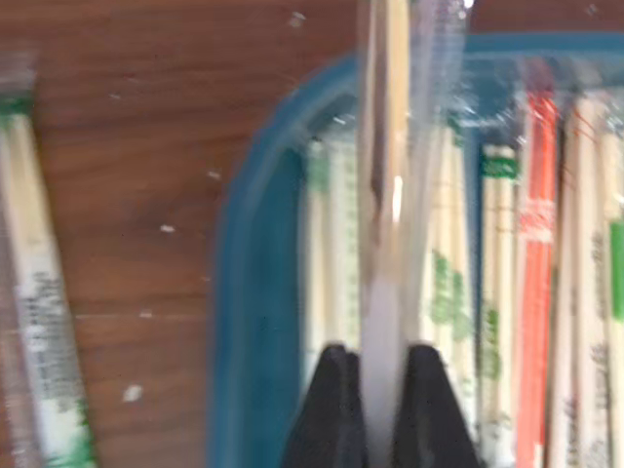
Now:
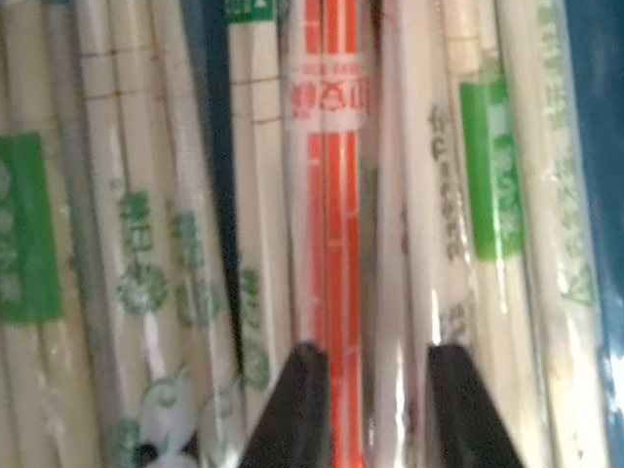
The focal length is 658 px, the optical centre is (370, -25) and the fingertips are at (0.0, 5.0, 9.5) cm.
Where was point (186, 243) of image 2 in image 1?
[459, 291]
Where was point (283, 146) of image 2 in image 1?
[513, 245]
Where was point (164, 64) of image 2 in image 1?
[457, 193]
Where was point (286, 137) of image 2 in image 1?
[515, 240]
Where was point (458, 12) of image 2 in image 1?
[609, 186]
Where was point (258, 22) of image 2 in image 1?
[505, 178]
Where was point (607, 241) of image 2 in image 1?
out of view
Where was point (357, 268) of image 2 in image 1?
[547, 317]
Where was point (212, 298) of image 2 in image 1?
[467, 325]
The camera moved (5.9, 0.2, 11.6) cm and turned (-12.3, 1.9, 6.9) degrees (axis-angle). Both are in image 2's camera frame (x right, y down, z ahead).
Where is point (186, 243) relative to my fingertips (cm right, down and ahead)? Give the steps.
Match in image 1: (459, 291)
Lens distortion: small
Corrected for the turn = (459, 291) rotated by (12.3, -1.9, -6.9) degrees = (458, 120)
Disparity in x = 458 - 186 = 272 px
Pixels from centre = 458 - 370 = 88 px
Depth = (focal length * move right - pixels from centre * move ahead) / disparity = (658 * 5.9 - 88 * 11.6) / 272 = (3882.2 - 1020.8) / 272 = 2861.4 / 272 = 10.5 cm
Right of the camera ≈ -2.9 cm
Down from the camera ≈ 4.0 cm
From the fingertips = (right, down, depth) - fingertips = (-2.9, 4.0, 10.5) - (0.0, 5.0, 9.5) = (-2.9, -1.0, 1.0) cm
Would closing now pinch that exact spot? maybe
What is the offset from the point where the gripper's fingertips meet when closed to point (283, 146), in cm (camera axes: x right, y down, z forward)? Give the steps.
Match in image 1: (513, 245)
Lens distortion: small
Corrected for the turn = (513, 245) rotated by (12.3, -1.9, -6.9) degrees = (504, 74)
Disparity in x = 504 - 283 = 221 px
Pixels from centre = 504 - 370 = 134 px
Depth = (focal length * move right - pixels from centre * move ahead) / disparity = (658 * 5.9 - 134 * 11.6) / 221 = (3882.2 - 1554.4) / 221 = 2327.8 / 221 = 10.5 cm
Right of the camera ≈ -1.4 cm
Down from the camera ≈ 2.5 cm
From the fingertips = (right, down, depth) - fingertips = (-1.4, 2.5, 10.5) - (0.0, 5.0, 9.5) = (-1.4, -2.5, 1.0) cm
Would closing now pinch that exact spot? no
